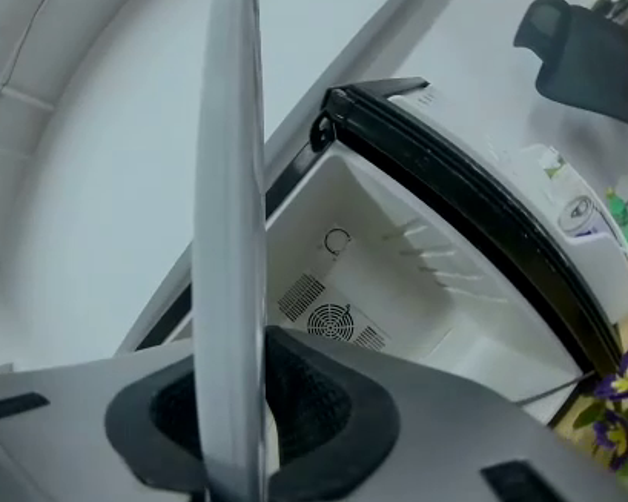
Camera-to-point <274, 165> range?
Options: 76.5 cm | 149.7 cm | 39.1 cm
76.5 cm

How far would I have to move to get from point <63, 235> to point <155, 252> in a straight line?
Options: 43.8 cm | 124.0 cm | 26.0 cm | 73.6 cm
73.6 cm

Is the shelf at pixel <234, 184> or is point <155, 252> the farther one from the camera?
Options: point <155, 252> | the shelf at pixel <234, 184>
point <155, 252>

